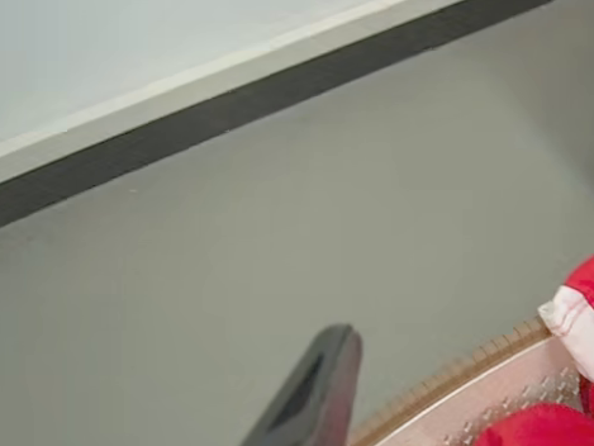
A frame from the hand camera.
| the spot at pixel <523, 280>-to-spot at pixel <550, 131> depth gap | 9.5 cm |
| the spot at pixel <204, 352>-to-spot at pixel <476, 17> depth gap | 16.5 cm |
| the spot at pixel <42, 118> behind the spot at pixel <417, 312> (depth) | 8.6 cm |
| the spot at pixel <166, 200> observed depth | 60.0 cm |
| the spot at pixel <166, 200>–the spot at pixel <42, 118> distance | 11.1 cm |
